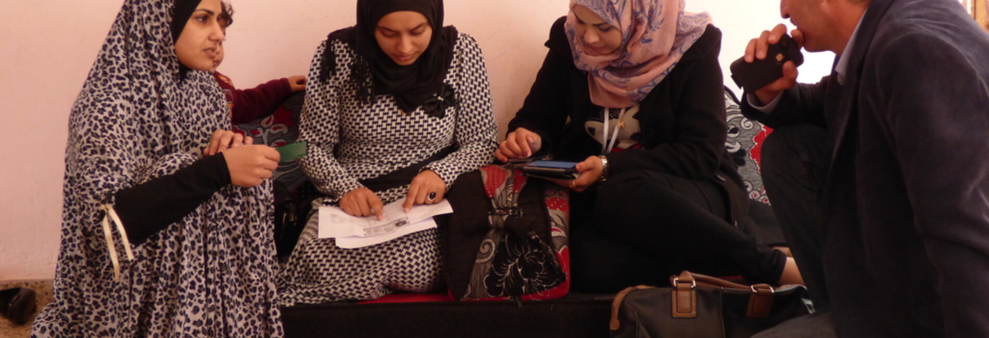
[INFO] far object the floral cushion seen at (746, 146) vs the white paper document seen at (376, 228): floral cushion
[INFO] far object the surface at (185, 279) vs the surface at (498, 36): surface at (498, 36)
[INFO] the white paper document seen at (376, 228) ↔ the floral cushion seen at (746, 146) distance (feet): 3.7
